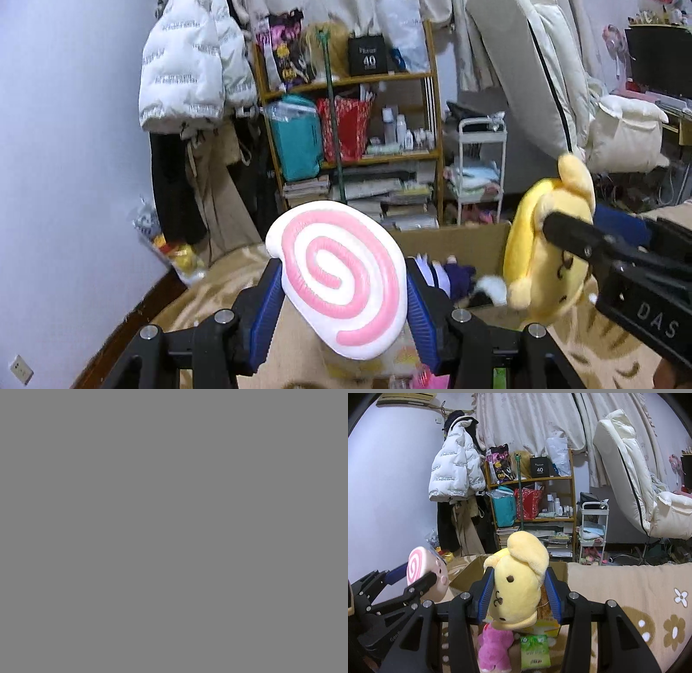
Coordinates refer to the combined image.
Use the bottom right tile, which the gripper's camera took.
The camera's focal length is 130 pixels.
Tell me how far it is between the pink bear plush @ 495,649 and the surface at 564,619.
Answer: Straight line: 0.212 metres.
What distance is the pink bear plush @ 495,649 from the camera at?
Answer: The camera is 0.176 metres from the pink bear plush @ 495,649.
Find the distance between the surface at 492,481 and the camera.
Answer: Around 1.036 metres.
Could you estimate how far the surface at 593,542 is from the camera?
Answer: Estimated at 0.824 metres.
What's the camera's distance to the surface at 539,490?
Answer: Roughly 0.997 metres from the viewpoint.
From the camera, how far is the surface at 535,512?
Answer: Somewhere near 1.055 metres.
